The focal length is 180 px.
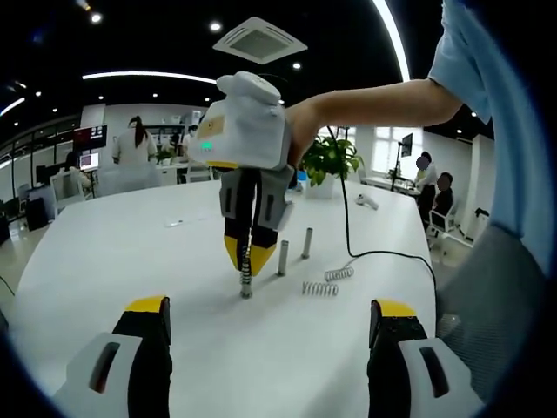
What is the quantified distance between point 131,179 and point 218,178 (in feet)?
7.79

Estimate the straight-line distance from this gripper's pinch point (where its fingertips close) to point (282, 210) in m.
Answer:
0.09

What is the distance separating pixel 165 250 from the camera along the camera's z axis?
31.1cm

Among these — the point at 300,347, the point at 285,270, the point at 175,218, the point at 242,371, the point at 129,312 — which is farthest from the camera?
the point at 175,218

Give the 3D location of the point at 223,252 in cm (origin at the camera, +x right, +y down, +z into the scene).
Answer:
(-9.5, 6.9, 33.4)

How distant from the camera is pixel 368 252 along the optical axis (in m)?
0.37

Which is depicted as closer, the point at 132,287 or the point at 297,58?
the point at 132,287

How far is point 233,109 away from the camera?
10.8cm

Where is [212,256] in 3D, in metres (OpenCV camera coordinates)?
(-0.110, 0.073, 0.316)

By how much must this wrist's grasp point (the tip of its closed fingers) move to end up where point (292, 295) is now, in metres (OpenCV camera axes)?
(0.023, 0.052, 0.124)

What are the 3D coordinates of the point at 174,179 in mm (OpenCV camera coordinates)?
(-1577, -580, 2589)

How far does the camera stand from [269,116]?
11.0cm

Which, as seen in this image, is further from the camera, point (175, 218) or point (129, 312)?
point (175, 218)

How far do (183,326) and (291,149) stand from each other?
0.745 ft

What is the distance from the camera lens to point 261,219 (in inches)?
7.35

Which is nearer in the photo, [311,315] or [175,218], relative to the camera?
[311,315]

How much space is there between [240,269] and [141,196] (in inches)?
29.74

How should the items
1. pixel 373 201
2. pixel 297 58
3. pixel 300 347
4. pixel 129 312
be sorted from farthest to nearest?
pixel 297 58
pixel 373 201
pixel 300 347
pixel 129 312

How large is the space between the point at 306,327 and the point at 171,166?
316.2 cm

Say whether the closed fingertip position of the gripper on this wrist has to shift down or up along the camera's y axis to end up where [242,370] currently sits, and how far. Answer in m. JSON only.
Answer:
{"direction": "down", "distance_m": 0.086}

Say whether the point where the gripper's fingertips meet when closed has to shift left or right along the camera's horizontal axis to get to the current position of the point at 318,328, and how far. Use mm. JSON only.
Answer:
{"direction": "right", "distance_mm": 49}

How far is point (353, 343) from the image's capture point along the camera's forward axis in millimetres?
157

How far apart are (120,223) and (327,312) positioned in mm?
551

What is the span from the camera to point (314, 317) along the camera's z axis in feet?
0.66

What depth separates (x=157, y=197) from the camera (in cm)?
69.0

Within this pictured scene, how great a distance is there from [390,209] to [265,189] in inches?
34.66

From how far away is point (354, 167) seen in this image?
0.83 meters
